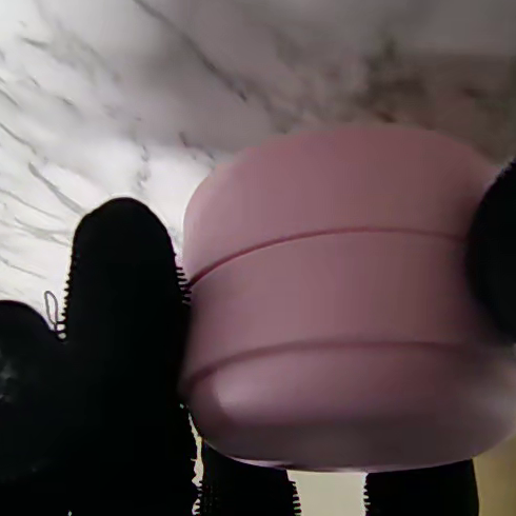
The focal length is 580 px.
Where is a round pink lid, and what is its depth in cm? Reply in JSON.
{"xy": [345, 300], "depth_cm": 8.3}
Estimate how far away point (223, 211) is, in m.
0.100
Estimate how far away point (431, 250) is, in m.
0.087
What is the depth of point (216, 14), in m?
0.089
